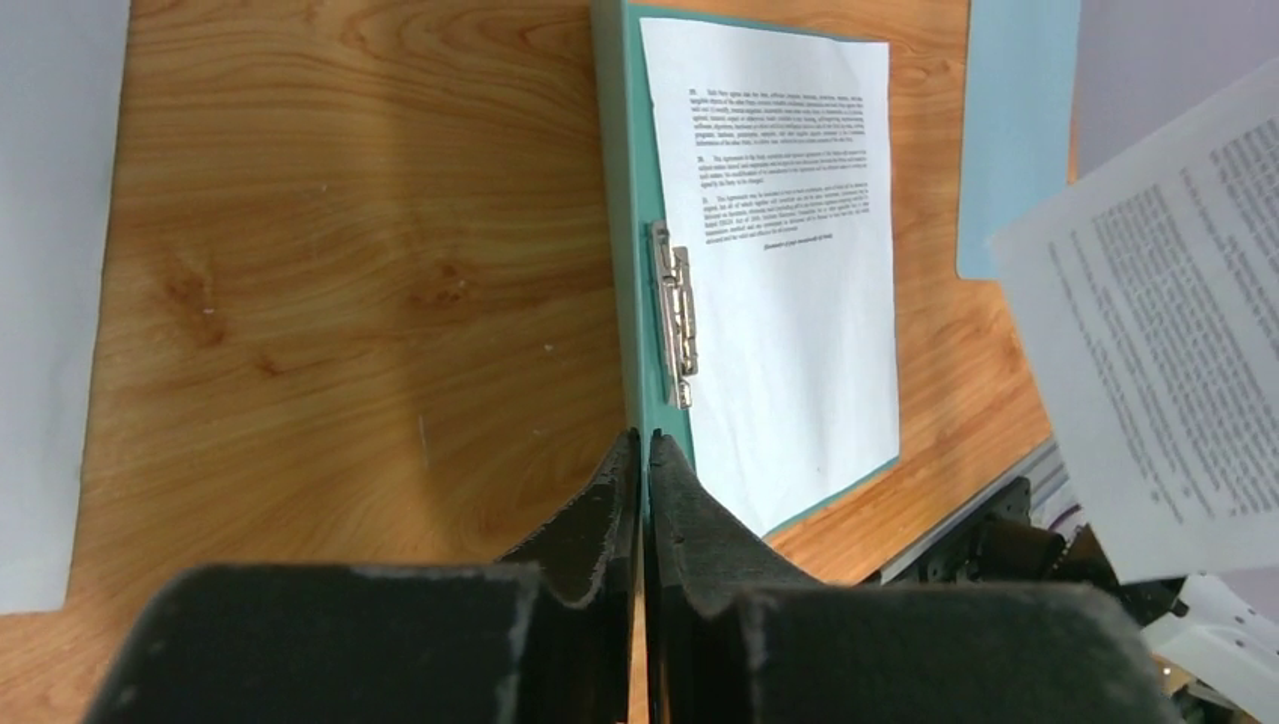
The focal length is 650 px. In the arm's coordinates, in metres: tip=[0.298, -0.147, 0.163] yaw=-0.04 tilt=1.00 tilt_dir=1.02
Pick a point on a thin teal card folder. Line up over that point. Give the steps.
Thin teal card folder: at (632, 121)
Where the gripper would land: (421, 388)
Gap right in the picture ≈ 0.099 m
Gap up in the picture ≈ 0.126 m
Picture right, in the arm's axes = (cos(yaw), sin(yaw)) = (cos(-0.04), sin(-0.04)) = (0.999, -0.040)
Picture up, in the arm's axes = (-sin(yaw), cos(yaw)) = (0.040, 0.999)
Move = gap right × picture right + gap up × picture up = 0.099 × (0.999, -0.040) + 0.126 × (0.040, 0.999) = (0.104, 0.122) m
New position = tip + move = (0.298, -0.147) + (0.104, 0.122) = (0.402, -0.025) m
Distance to move = √(0.104² + 0.122²) = 0.160 m
Lined up to begin with (within 0.02 m)? 0.160 ≥ 0.02, so no
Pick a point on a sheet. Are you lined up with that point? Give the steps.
Sheet: at (769, 98)
Where the gripper would land: (421, 388)
Gap right in the picture ≈ 0.202 m
Gap up in the picture ≈ 0.160 m
Picture right, in the arm's axes = (cos(yaw), sin(yaw)) = (cos(-0.04), sin(-0.04)) = (0.999, -0.040)
Picture up, in the arm's axes = (-sin(yaw), cos(yaw)) = (0.040, 0.999)
Move = gap right × picture right + gap up × picture up = 0.202 × (0.999, -0.040) + 0.160 × (0.040, 0.999) = (0.208, 0.152) m
New position = tip + move = (0.298, -0.147) + (0.208, 0.152) = (0.506, 0.005) m
Distance to move = √(0.208² + 0.152²) = 0.258 m
Lined up (within 0.02 m)? 0.258 ≥ 0.02, so no
